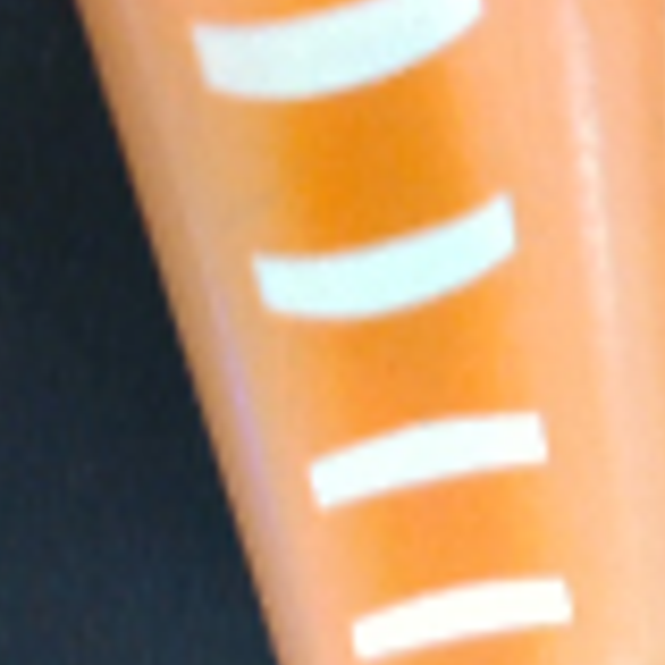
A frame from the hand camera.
Between the spot at pixel column 63, row 441 and the spot at pixel column 349, row 458, the one more in the foreground is the spot at pixel column 349, row 458.
The spot at pixel column 12, row 147 sits 12 cm from the camera.
Between the spot at pixel column 122, row 610 and the spot at pixel column 96, row 206, the more distant from the lens is the spot at pixel column 122, row 610.
As far as I can tell, the spot at pixel column 130, row 374 is 13 cm from the camera.
